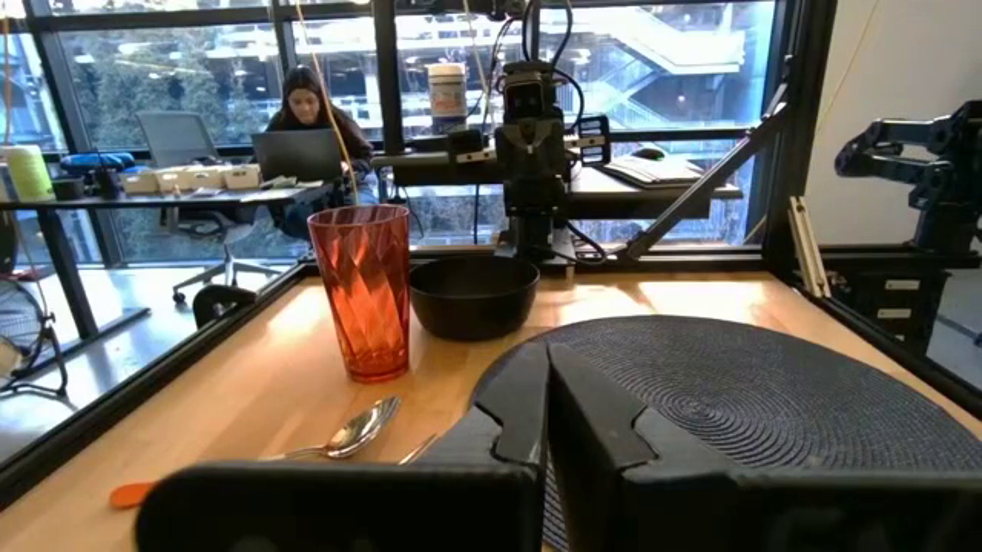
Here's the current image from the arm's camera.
how far sideways is the spoon at (356, 430) from the tool tip
I need it in centimetres. Return JSON. Count right as positive. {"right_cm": -12.0}
If we only count the gripper's forward direction, how far is the spoon at (356, 430) from the fingertips? I need it in centimetres. Return JSON. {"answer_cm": 22.7}
The spoon at (356, 430) - up or down from the tool axis in the wrist image? Return JSON. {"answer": "down"}
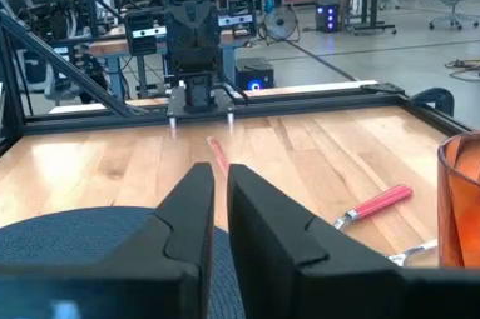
how far sideways is the red-handled fork at (372, 203) from the tool tip
I need it in centimetres. Return JSON. Positive means right. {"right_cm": 19.8}
If we only count the gripper's forward direction, how far is the red-handled fork at (372, 203) from the fingertips? I need it in centimetres. Return JSON. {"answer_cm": 28.8}
The red-handled fork at (372, 203) - up or down from the tool axis in the wrist image? Return JSON. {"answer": "down"}
